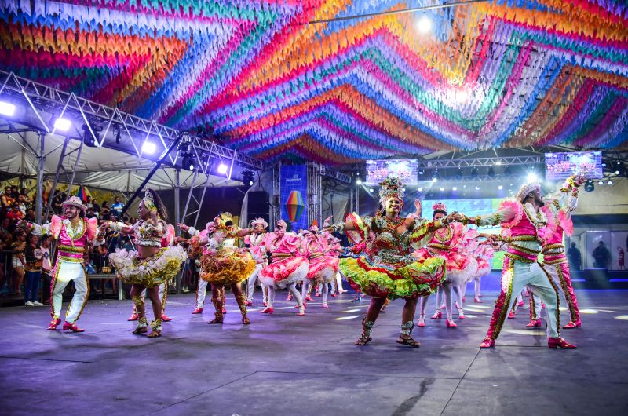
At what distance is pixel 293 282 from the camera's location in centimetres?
984

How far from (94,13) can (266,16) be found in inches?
114

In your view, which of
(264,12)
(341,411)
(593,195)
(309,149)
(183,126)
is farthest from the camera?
(593,195)

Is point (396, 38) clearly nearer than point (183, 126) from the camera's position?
Yes

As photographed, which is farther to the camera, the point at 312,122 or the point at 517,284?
the point at 312,122

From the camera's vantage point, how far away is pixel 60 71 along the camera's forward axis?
11.1 m

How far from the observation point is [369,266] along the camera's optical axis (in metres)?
5.90

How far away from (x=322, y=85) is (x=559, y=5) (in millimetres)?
6045

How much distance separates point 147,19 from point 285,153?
10488 mm

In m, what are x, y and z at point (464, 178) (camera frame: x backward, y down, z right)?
(-22.33, -1.20, 6.14)

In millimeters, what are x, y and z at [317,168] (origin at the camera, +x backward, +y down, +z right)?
(-20672, -1498, 133)

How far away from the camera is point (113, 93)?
41.4 ft

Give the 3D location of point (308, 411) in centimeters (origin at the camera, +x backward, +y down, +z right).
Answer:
(-335, 125, -4)

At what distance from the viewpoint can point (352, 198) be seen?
81.9ft

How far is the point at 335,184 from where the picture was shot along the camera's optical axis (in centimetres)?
2431

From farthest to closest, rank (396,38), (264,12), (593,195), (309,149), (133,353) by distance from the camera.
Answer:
(593,195)
(309,149)
(396,38)
(264,12)
(133,353)

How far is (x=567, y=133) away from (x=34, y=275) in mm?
16391

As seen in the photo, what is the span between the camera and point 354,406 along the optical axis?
11.4 feet

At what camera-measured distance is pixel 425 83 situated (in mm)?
13672

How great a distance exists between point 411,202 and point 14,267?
1744 cm

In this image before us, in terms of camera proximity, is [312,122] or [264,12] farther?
[312,122]

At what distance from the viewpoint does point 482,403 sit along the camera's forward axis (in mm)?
3494

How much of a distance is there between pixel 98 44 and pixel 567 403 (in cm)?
961
